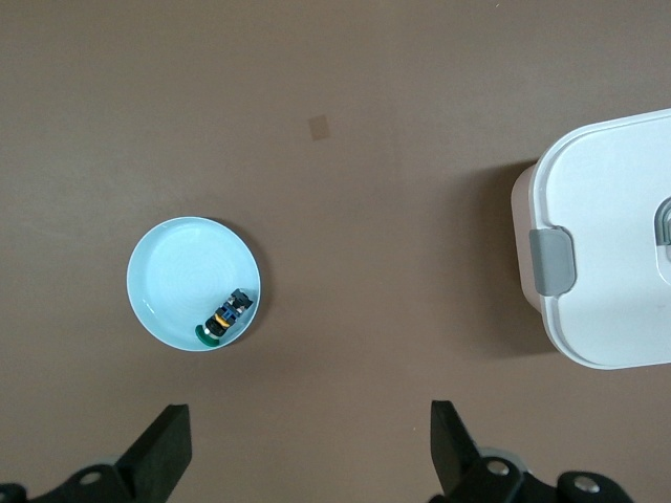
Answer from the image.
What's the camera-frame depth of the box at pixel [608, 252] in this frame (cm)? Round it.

37 centimeters

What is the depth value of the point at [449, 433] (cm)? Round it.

12 centimeters

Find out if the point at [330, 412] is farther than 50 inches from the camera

no

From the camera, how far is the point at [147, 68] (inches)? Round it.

21 inches

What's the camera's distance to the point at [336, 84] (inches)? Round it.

20 inches

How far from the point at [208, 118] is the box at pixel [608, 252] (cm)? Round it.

48 centimeters

